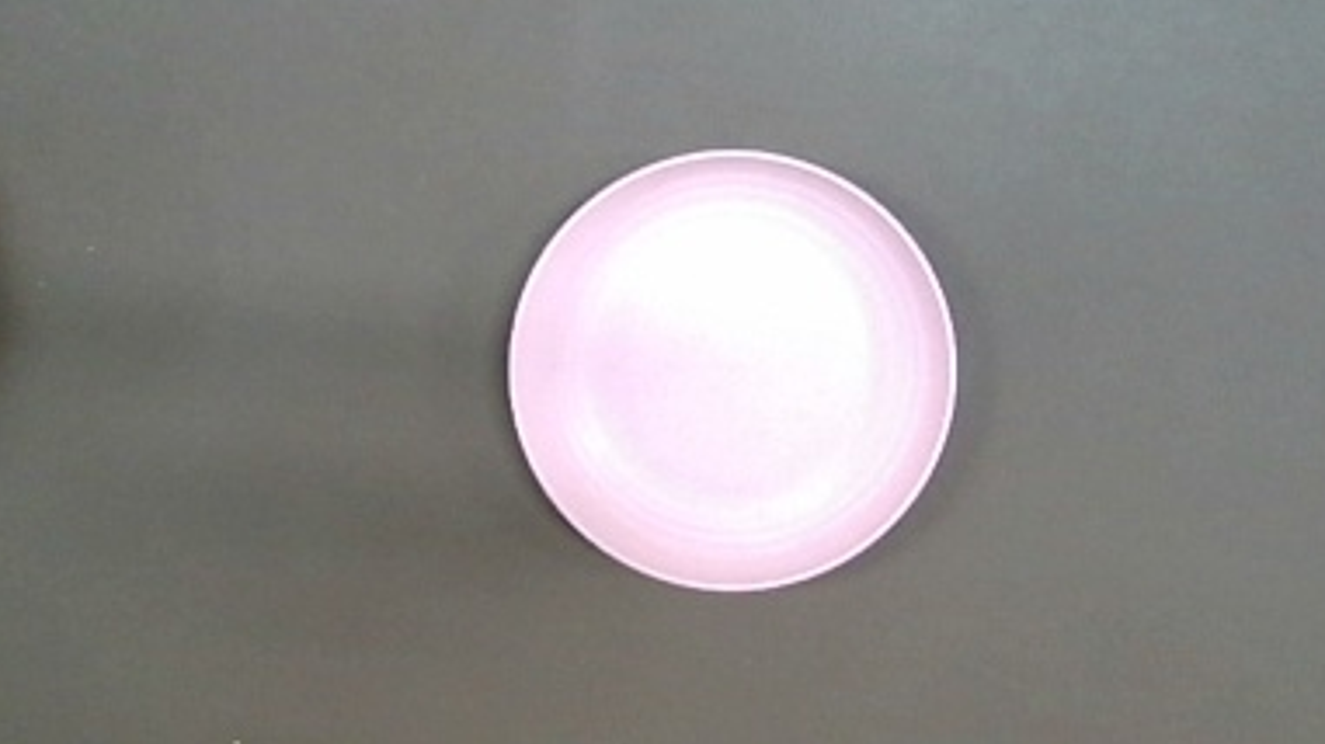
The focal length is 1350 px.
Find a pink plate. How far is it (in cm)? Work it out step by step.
Location: (732, 338)
Endpoints: (509, 370), (954, 370)
Span in pixels = 954 - 509 = 445 px
True span ~ 19.6 cm
Distance = focal length * true span / span in pixels = 1350 * 19.6 / 445 = 59.5 cm
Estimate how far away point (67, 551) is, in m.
0.64
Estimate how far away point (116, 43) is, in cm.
60.4
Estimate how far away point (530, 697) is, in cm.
63.9
